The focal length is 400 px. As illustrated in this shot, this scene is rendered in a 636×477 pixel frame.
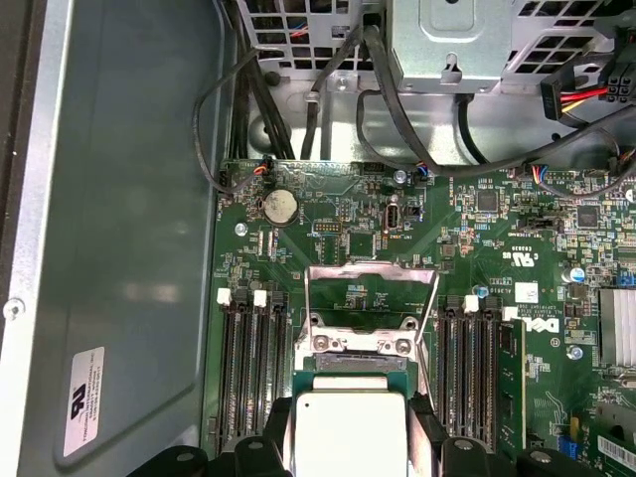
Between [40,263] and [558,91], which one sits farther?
[558,91]

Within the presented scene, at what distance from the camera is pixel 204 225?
229 millimetres

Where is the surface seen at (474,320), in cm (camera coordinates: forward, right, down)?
(22.0, 8.9, 4.3)

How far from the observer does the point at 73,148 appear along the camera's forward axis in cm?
9.9

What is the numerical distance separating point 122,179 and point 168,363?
92mm

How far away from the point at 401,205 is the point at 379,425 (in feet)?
0.430

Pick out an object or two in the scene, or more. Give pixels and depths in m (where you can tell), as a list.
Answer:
- round coin battery (279,206): 0.233 m
- motherboard (517,220): 0.231 m
- cpu cover (373,271)

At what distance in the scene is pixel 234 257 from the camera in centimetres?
23.7

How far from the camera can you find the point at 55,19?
0.094 meters

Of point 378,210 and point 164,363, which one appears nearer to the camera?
point 164,363

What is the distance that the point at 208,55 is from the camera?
22.2 centimetres

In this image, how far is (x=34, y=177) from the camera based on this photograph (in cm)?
9.0

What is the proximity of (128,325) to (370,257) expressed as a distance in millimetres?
135

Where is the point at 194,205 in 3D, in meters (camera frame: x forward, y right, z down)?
(0.211, -0.066, -0.021)

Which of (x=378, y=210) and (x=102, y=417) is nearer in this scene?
(x=102, y=417)

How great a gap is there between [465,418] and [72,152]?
0.732 ft

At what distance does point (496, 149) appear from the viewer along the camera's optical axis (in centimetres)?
24.9

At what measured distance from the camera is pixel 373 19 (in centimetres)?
18.4
